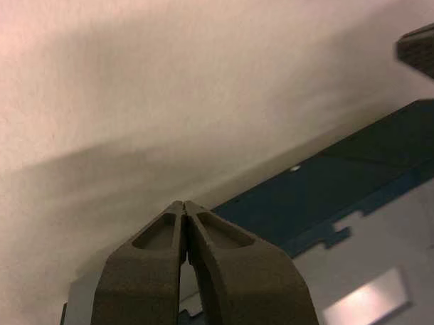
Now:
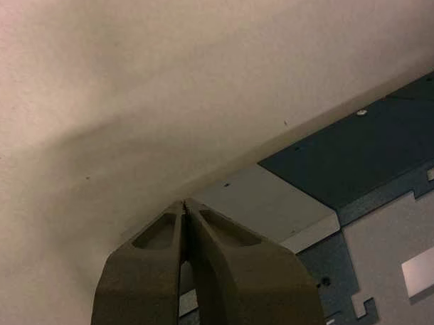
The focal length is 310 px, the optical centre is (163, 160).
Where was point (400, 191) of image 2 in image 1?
moved
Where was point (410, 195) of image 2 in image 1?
moved
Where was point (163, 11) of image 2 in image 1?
hidden
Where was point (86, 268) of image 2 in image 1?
out of view
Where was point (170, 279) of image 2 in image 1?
on the gripper
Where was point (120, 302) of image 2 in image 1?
on the gripper
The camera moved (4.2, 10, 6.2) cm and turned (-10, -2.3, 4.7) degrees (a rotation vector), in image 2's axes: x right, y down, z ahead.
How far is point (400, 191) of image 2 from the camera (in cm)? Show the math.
Same point in image 1: it moved, so can't triangulate
Estimated depth: about 12.8 cm
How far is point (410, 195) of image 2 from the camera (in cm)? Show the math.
Same point in image 1: it moved, so can't triangulate
Estimated depth: about 12.9 cm
